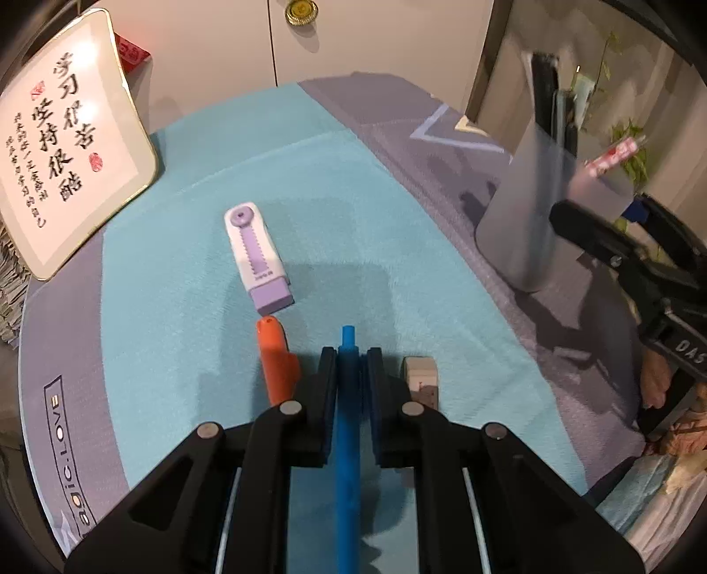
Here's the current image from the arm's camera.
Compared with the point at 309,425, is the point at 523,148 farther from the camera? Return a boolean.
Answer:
true
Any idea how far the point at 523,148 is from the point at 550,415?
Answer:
around 14.7 centimeters
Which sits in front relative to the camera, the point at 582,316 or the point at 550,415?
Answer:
the point at 550,415
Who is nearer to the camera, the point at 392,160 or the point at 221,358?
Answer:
the point at 221,358
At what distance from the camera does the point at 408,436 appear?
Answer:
around 6.7 centimeters
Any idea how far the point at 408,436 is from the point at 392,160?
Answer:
around 20.4 centimeters
